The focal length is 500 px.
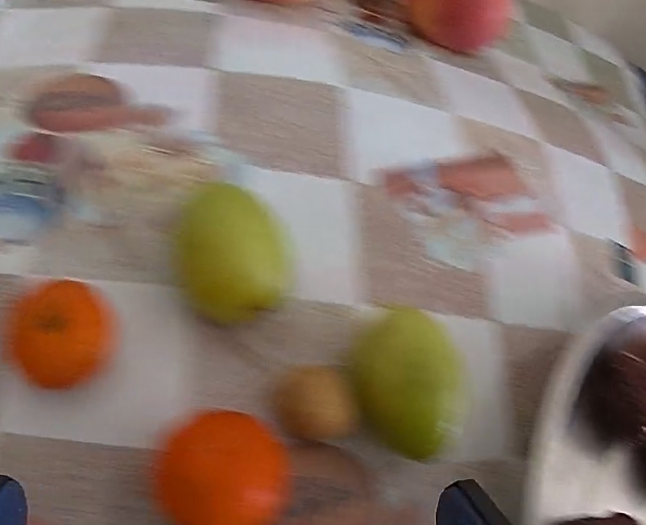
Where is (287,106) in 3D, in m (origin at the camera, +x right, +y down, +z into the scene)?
(-0.016, -0.078, 0.240)

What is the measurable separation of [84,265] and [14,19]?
18.7 cm

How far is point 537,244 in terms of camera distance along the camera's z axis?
248mm

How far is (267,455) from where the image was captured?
13.1 cm

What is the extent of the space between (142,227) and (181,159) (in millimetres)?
39

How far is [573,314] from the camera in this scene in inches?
9.33

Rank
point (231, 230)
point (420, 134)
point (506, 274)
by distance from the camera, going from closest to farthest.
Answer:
point (231, 230)
point (506, 274)
point (420, 134)

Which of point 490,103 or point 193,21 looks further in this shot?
point 490,103

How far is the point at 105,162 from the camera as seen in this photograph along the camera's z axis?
198 millimetres

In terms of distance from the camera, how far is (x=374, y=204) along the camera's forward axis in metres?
0.226

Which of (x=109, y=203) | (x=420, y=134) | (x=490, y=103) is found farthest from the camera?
(x=490, y=103)

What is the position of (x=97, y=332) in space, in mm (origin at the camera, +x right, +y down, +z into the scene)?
(-69, 21, 140)

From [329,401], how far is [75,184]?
0.447 feet

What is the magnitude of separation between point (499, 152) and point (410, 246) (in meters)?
0.100

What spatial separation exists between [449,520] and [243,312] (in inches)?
3.65

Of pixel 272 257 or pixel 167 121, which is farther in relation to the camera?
pixel 167 121

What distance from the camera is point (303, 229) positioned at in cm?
20.9

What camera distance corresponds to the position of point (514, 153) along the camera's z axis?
275mm

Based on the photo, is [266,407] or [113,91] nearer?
[266,407]

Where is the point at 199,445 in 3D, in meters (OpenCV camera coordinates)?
(-0.033, 0.050, 0.126)

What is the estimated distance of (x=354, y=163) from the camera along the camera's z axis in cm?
23.4

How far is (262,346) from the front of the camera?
0.587 ft

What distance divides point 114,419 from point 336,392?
7.5 centimetres
